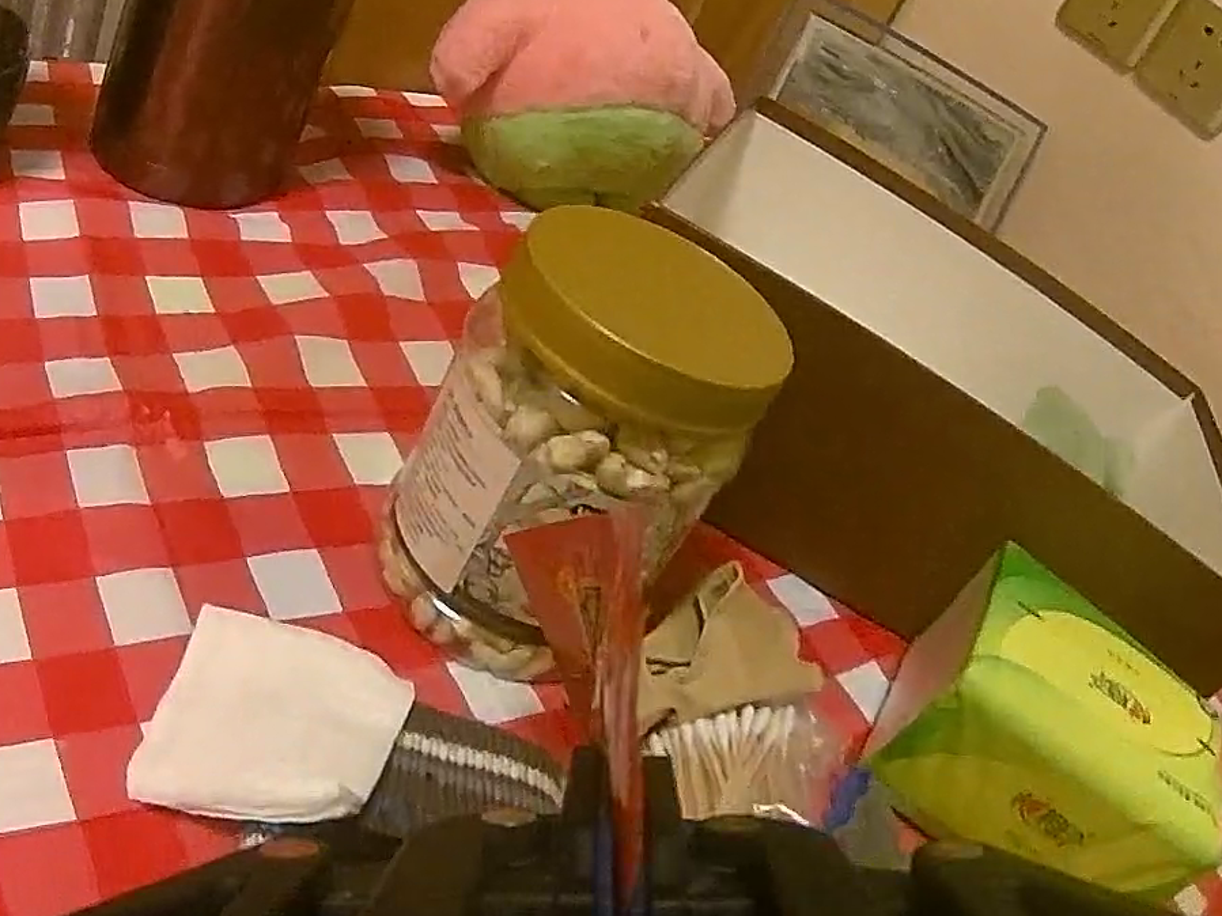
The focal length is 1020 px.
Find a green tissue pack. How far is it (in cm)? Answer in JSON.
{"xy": [1031, 731], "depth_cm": 33.2}
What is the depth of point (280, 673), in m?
0.291
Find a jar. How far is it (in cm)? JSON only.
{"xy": [615, 368], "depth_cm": 27.8}
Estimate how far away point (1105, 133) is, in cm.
67.0
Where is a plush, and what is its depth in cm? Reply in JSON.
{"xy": [577, 75], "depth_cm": 52.8}
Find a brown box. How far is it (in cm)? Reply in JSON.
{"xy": [886, 473], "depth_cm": 41.2}
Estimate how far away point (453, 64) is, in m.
0.507
